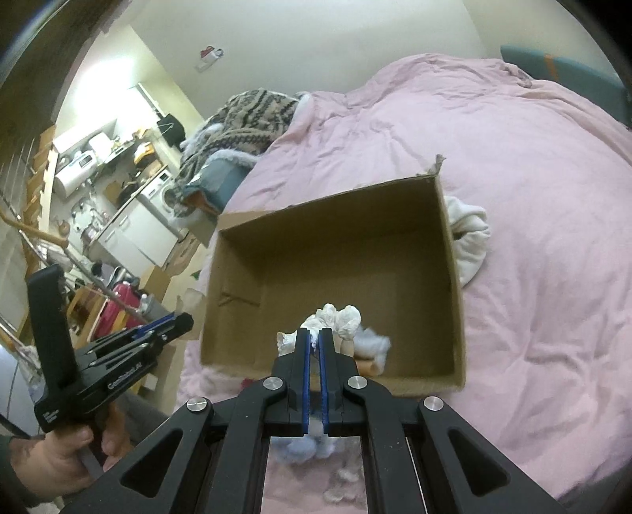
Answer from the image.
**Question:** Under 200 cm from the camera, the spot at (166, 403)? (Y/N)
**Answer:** Y

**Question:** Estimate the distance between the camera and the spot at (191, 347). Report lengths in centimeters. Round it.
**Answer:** 45 cm

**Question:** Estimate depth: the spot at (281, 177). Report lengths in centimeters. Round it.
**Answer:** 67 cm

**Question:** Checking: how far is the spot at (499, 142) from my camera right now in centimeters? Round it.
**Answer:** 39 cm

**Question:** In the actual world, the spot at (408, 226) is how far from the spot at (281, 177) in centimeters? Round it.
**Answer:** 50 cm

